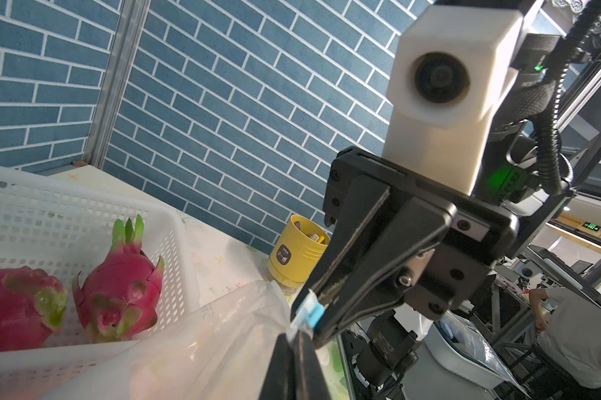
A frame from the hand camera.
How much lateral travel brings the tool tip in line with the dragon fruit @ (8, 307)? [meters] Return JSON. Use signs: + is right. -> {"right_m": -0.246}
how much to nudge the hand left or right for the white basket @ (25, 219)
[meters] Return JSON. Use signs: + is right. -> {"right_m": -0.366}
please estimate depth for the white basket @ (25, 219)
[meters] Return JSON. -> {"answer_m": 0.333}
